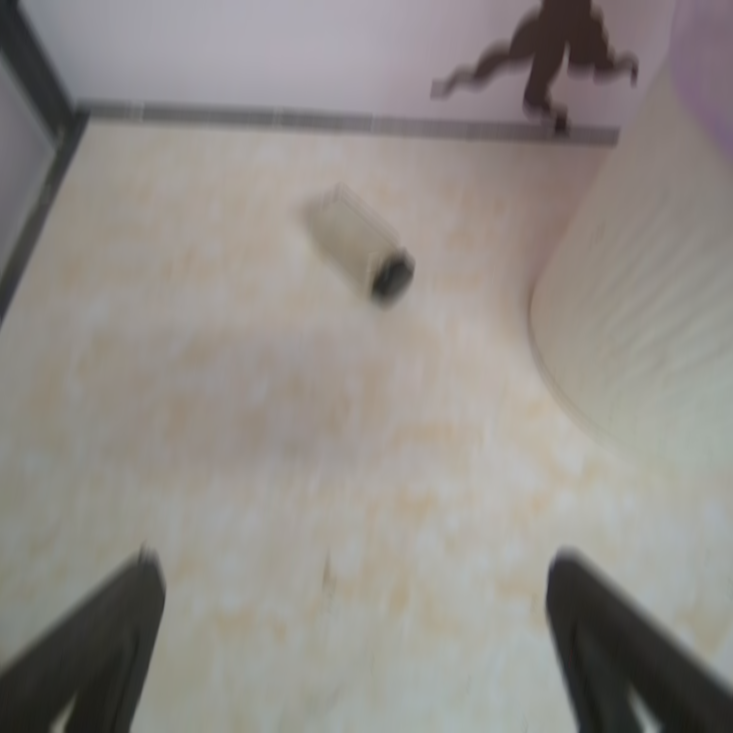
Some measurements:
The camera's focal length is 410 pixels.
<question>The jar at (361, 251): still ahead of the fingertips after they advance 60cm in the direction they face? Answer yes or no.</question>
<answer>No.</answer>
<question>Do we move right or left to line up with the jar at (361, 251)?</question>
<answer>Right.</answer>
